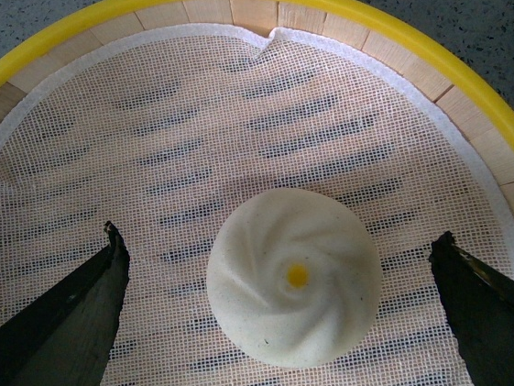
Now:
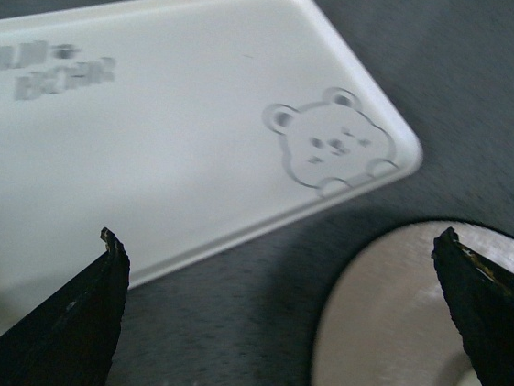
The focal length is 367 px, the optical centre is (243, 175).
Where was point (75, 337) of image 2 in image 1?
on the gripper
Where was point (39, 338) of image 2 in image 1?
on the gripper
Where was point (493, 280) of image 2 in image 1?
on the gripper
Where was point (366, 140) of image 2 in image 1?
out of view
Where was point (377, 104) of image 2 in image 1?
out of view
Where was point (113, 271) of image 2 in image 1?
on the gripper
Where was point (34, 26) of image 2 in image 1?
out of view
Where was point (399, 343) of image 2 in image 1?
out of view
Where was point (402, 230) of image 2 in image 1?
out of view
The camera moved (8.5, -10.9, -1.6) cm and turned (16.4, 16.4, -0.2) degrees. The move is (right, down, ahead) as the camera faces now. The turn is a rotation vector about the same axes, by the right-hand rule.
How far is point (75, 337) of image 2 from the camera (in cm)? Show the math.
In image 1: it moves with the camera, so can't triangulate
Estimated depth ≈ 7.5 cm
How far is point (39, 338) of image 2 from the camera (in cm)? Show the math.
In image 1: it moves with the camera, so can't triangulate
Estimated depth ≈ 6.5 cm
